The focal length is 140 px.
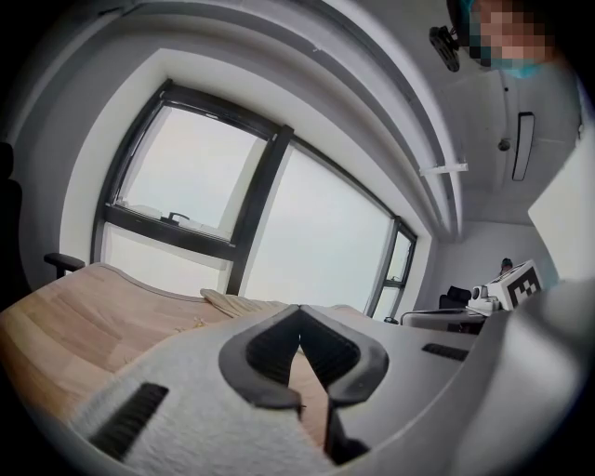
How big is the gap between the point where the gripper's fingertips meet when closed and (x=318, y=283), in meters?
1.17

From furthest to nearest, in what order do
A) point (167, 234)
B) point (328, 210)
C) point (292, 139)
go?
point (328, 210) > point (292, 139) > point (167, 234)

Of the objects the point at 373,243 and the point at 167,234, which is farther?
the point at 373,243

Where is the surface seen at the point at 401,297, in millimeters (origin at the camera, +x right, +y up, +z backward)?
(1801, -1066, -1985)

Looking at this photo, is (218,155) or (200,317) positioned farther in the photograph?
(218,155)

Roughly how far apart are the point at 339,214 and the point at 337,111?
0.82 meters

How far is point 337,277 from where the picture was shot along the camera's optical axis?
4.316 feet

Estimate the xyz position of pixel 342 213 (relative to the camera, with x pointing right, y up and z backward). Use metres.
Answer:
(0.427, 0.215, -1.264)

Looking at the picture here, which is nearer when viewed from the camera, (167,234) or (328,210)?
(167,234)

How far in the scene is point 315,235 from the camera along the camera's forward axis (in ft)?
3.75

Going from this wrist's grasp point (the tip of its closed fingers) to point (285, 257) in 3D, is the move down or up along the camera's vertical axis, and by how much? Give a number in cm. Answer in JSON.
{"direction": "down", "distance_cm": 10.1}

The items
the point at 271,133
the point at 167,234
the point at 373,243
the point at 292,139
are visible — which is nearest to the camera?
the point at 167,234

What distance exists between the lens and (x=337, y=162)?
108.8cm

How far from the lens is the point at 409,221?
1.66 m

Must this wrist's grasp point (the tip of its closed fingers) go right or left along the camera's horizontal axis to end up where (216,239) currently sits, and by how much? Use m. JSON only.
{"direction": "left", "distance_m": 0.478}

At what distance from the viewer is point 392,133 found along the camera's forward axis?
31.22 inches

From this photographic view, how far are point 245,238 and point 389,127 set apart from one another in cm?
126.4

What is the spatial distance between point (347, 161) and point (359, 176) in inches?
8.67

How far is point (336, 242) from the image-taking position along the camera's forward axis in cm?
125.8

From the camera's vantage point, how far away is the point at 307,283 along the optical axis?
1151mm

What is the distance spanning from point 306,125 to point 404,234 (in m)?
2.06

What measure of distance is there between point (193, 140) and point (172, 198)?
381mm

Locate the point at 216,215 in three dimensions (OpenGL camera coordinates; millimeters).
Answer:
(-497, 131, -793)

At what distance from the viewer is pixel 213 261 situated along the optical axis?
30.57 inches

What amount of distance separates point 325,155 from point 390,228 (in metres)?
1.34

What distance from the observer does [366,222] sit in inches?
57.15

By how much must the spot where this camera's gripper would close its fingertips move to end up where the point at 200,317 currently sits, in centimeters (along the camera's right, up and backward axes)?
(-31.3, -20.4, -24.8)
